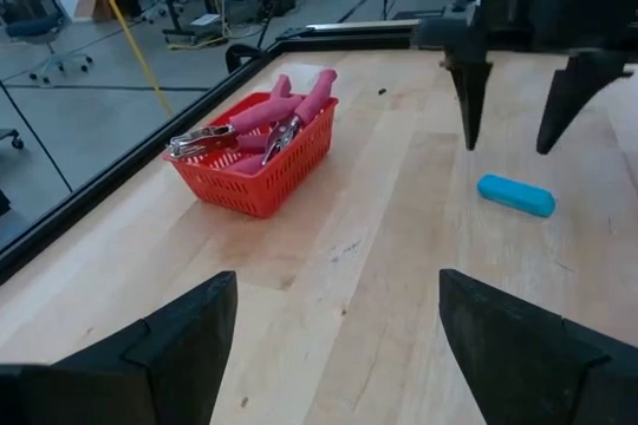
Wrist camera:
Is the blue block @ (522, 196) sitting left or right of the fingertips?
right

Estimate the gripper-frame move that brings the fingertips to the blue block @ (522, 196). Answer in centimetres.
right: 16.6 cm, then down: 3.2 cm, then forward: 19.2 cm

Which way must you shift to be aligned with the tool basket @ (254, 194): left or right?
left

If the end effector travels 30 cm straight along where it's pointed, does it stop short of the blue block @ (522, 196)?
no

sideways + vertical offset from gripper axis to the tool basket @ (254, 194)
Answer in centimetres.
left: 4.8 cm, then down: 3.7 cm

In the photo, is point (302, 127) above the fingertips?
yes

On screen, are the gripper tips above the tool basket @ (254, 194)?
no

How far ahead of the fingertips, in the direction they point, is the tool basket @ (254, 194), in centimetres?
21.5 cm

